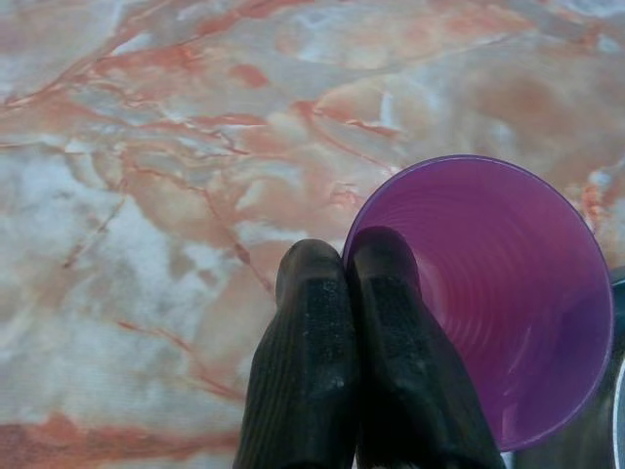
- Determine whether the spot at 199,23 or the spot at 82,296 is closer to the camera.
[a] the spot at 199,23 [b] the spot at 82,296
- [b]
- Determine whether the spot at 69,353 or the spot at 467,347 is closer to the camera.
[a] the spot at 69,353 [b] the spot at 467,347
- [b]
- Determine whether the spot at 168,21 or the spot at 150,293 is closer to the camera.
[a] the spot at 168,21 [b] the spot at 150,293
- [b]
